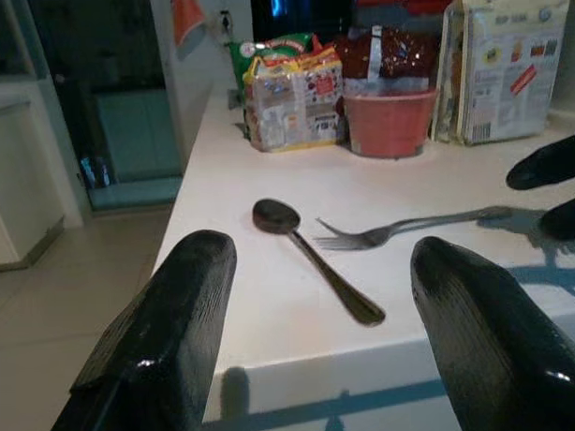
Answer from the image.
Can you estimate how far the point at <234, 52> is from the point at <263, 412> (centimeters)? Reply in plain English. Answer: The actual distance between the point at <263, 412> and the point at <234, 52> is close to 56.7 centimetres.
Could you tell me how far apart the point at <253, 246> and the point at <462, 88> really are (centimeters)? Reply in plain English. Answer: The distance of the point at <253, 246> from the point at <462, 88> is about 39.4 centimetres.
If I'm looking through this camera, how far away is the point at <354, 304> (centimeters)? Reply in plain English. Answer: The depth at the point at <354, 304> is 23.8 centimetres.
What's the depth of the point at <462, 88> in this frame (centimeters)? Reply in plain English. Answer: The camera sees the point at <462, 88> at a depth of 51.8 centimetres.
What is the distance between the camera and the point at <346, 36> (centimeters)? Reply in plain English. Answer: In this image, the depth of the point at <346, 36> is roughly 62.8 centimetres.
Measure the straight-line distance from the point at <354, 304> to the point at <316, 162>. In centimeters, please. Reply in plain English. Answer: The Euclidean distance from the point at <354, 304> to the point at <316, 162> measures 31.3 centimetres.
